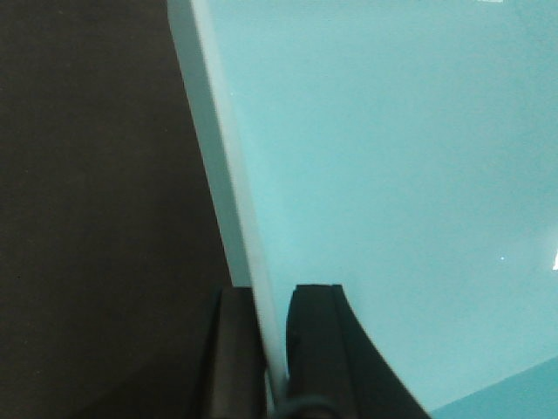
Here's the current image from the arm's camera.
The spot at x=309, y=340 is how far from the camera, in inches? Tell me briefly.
The spot at x=309, y=340 lies at roughly 3.4 in from the camera.
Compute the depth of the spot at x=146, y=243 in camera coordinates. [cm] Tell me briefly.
Along the camera's viewing axis, the spot at x=146, y=243 is 46.0 cm out.
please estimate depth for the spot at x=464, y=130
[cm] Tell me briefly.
In this image, the depth of the spot at x=464, y=130 is roughly 23.0 cm.
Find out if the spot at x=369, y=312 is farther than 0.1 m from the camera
Yes.
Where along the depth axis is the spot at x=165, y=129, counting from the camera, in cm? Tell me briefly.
From the lens, the spot at x=165, y=129 is about 56.2 cm away.
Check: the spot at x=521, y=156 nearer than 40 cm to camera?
Yes.
